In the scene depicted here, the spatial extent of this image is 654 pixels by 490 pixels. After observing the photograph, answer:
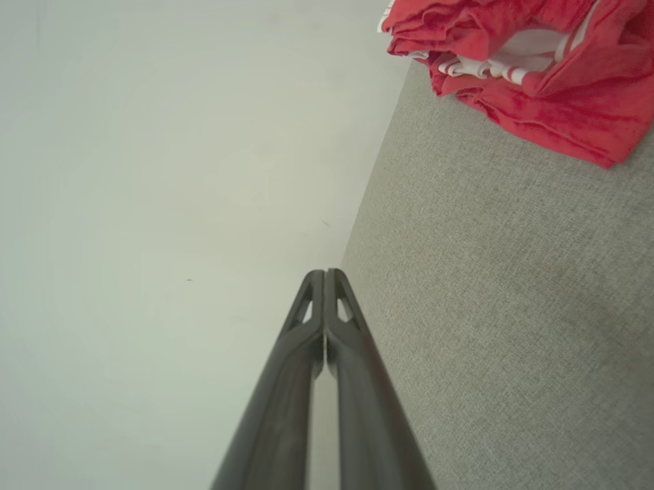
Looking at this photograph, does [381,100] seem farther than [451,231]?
Yes

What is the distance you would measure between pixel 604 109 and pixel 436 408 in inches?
7.41

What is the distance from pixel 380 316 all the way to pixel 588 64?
247mm

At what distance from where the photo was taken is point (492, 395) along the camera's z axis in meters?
0.174

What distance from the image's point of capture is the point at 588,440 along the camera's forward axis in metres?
0.127

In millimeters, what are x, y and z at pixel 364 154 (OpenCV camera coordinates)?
(68, -163, 607)

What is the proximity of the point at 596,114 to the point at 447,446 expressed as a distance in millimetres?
194

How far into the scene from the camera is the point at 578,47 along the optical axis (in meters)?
0.143

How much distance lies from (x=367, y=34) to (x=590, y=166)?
500 millimetres

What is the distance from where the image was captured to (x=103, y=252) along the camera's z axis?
0.568 metres

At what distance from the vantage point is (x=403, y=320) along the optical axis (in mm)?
281

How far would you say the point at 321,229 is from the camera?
0.635 m

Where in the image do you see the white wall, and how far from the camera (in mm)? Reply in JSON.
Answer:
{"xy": [105, 170], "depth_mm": 538}

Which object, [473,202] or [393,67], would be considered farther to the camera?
[393,67]

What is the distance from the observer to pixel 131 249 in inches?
22.44

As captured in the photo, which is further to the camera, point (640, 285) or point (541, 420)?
point (541, 420)

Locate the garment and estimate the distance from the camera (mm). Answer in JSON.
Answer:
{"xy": [555, 75], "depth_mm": 152}

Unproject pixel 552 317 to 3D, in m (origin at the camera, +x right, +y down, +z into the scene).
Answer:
(0.110, 0.035, 0.155)

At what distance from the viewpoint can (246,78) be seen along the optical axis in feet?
1.823
